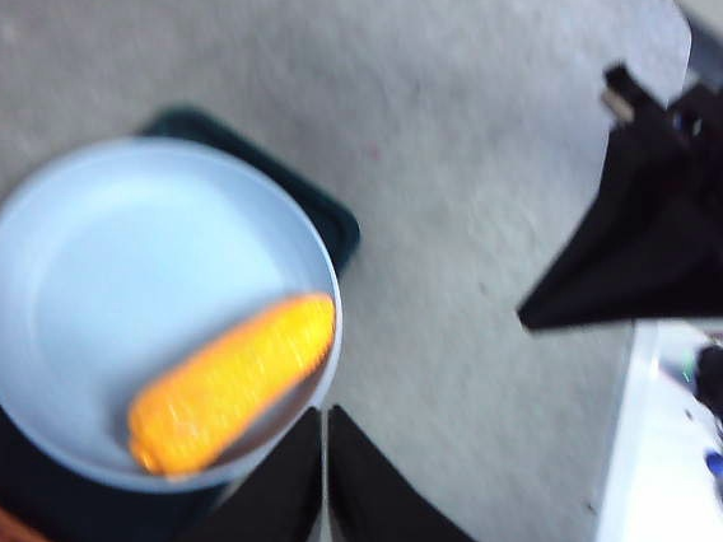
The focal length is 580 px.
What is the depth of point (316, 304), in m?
0.332
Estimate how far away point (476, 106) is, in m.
0.523
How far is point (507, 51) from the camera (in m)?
0.567
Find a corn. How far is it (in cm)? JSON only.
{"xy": [195, 410], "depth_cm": 28.3}
